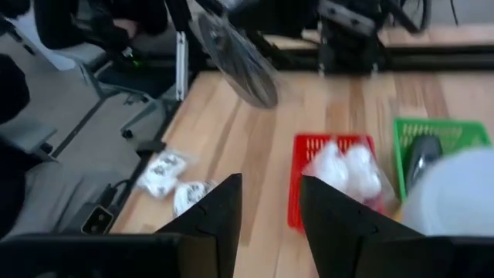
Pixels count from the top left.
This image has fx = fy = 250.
**What's the spacing between the jaw tips and the red basket seen at (309,143) (inches)?**
11.9 inches.

**What's the spacing between the jaw tips and the green basket seen at (461,134) (inches)?**
15.6 inches.

